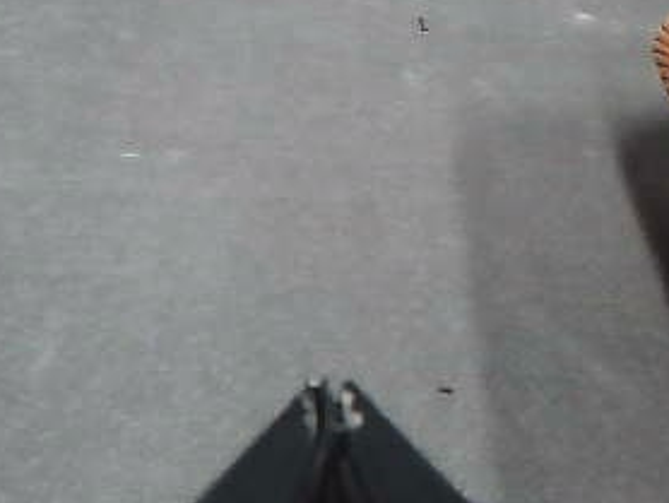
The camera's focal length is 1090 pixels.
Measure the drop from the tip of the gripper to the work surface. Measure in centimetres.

11.6cm

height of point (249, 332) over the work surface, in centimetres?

0.0cm

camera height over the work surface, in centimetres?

20.8cm

